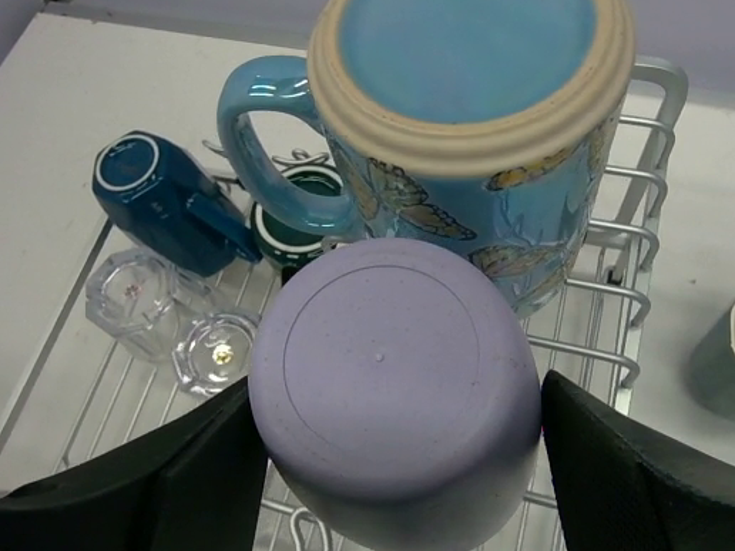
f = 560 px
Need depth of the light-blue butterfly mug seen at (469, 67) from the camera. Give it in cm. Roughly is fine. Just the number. 13
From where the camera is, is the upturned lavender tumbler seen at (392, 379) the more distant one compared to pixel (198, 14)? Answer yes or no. No.
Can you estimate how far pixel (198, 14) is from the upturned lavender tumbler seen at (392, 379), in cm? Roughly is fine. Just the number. 72
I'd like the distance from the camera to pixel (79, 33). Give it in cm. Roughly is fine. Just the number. 73
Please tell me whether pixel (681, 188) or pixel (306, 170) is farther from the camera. pixel (681, 188)
